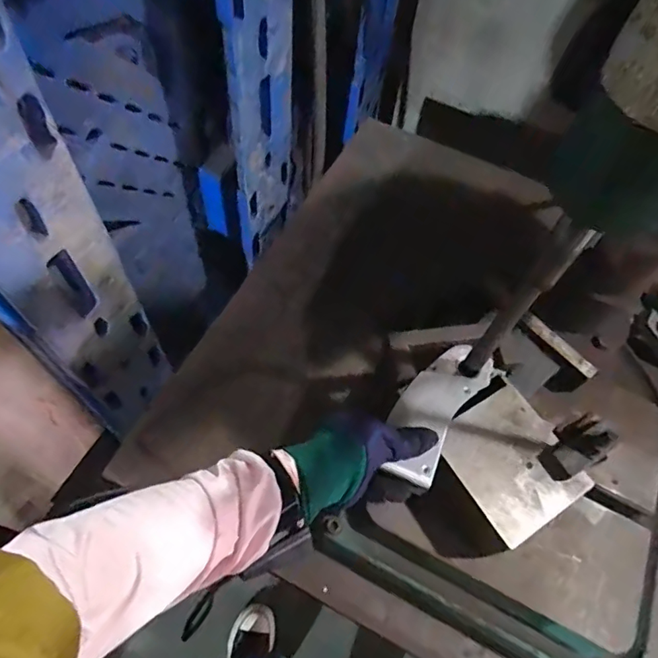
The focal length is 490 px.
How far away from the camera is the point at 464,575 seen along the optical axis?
528mm

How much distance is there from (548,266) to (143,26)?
0.64 meters

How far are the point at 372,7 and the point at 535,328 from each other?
76.6 cm

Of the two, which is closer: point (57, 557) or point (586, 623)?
point (57, 557)

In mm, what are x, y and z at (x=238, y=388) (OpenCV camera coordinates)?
(-119, 77, 644)

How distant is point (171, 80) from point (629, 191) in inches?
28.43

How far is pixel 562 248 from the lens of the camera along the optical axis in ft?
1.16

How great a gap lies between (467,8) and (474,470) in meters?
1.18

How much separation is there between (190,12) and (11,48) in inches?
16.37

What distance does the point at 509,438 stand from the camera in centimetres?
50.9

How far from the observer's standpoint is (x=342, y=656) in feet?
3.77

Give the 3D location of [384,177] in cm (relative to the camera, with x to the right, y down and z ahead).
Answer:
(9.0, -24.8, 80.6)

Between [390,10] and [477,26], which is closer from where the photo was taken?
[390,10]

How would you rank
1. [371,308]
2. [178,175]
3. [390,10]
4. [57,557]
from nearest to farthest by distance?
[57,557], [371,308], [178,175], [390,10]

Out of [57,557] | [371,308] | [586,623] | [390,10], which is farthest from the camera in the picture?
[390,10]

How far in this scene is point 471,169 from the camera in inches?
35.17

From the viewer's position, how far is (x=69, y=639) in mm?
269

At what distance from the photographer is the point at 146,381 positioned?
2.817 ft

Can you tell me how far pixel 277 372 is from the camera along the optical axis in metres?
0.66

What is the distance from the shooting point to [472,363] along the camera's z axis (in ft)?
1.68

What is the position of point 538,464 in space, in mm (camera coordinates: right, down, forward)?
(212, 138, 499)

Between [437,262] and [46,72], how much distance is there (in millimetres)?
614

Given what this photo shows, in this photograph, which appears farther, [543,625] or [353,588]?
[353,588]
